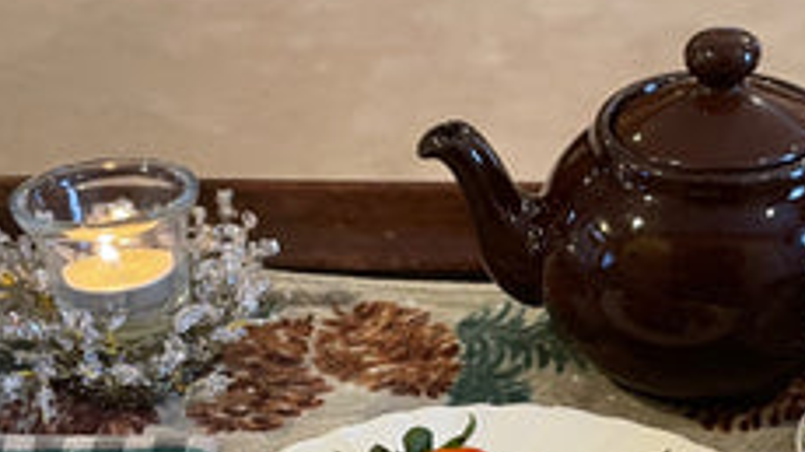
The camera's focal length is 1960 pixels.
| true width of the glass votive holder @ column 113, row 236 | 7.7 centimeters |
| real distance the brown teapot @ column 708, row 226 to the teapot lid @ column 719, row 113 | 4.0 centimeters |
| the glass votive holder @ column 113, row 236 depth (from camera) | 78.1 centimeters |
